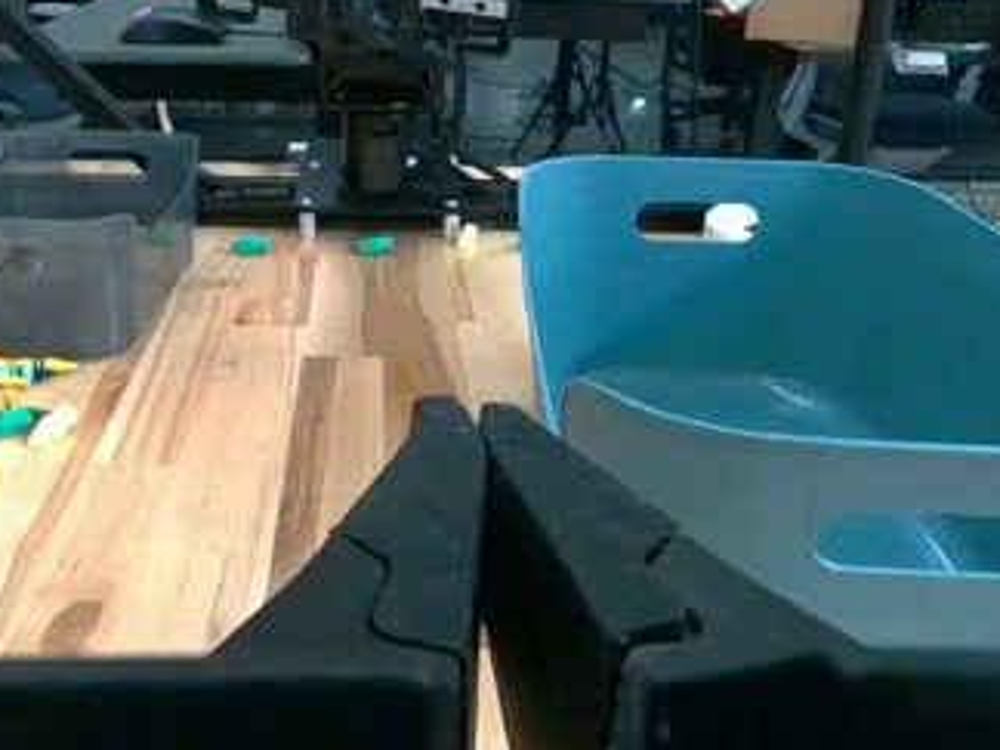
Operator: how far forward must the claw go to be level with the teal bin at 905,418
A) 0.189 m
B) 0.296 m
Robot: B)
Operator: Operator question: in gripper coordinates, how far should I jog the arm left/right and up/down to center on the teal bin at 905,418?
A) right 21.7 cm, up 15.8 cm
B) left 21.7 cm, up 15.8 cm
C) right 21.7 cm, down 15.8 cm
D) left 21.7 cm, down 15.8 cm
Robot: C)
